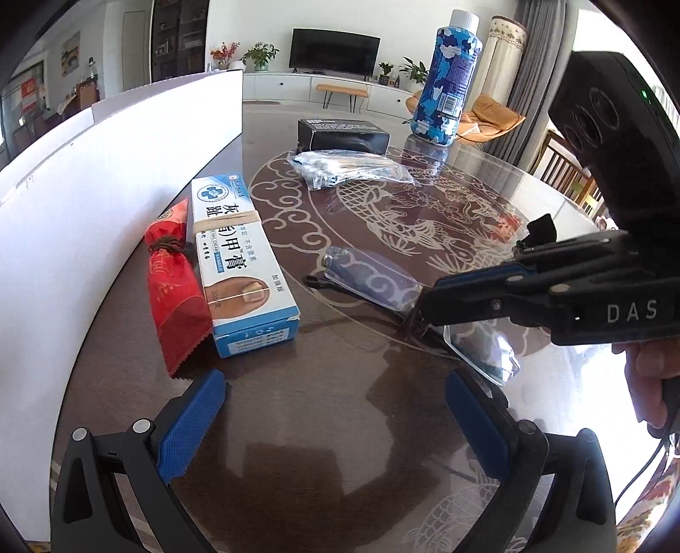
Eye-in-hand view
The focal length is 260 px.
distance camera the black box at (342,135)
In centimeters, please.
26.5 cm
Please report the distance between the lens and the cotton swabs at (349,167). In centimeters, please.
22.8 cm
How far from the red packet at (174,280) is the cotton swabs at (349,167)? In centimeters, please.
18.8 cm
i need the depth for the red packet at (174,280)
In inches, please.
4.4 in
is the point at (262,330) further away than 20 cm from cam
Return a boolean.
false
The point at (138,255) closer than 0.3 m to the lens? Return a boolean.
true
